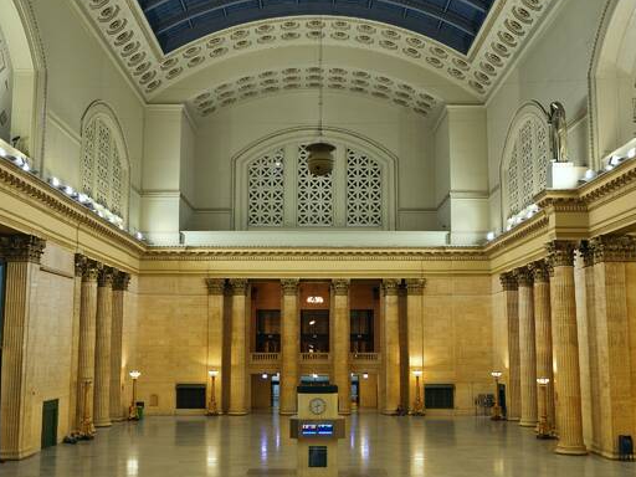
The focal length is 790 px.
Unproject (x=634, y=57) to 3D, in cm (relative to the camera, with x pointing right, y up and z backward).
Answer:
(844, 483, -2098)

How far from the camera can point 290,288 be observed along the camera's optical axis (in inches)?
1369

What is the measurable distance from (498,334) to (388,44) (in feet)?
42.7

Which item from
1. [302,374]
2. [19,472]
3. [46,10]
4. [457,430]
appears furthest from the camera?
[302,374]

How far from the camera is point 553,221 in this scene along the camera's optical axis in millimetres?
22038

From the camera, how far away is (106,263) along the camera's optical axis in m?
27.8

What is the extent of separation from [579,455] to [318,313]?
20.7 metres

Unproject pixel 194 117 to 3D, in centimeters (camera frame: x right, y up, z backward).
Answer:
(-578, 566, -3672)

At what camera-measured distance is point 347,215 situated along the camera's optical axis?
3709cm

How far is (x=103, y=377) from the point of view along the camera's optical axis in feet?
90.6

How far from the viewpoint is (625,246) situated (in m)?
21.0

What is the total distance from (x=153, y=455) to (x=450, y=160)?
62.2ft

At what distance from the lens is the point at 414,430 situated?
89.8 feet

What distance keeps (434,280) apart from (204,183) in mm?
11687

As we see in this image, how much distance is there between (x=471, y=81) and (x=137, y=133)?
1420 cm

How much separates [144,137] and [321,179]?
8.47 metres

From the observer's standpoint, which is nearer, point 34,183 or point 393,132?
point 34,183

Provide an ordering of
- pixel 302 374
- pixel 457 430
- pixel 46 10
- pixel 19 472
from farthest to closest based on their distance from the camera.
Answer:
pixel 302 374 > pixel 457 430 > pixel 46 10 > pixel 19 472

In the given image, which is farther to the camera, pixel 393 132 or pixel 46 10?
pixel 393 132

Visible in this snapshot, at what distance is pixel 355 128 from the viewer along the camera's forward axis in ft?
123

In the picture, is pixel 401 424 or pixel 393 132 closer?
pixel 401 424

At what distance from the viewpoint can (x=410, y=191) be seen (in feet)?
122

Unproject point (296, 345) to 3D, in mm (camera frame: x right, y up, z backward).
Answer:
(-960, -4745, -34795)
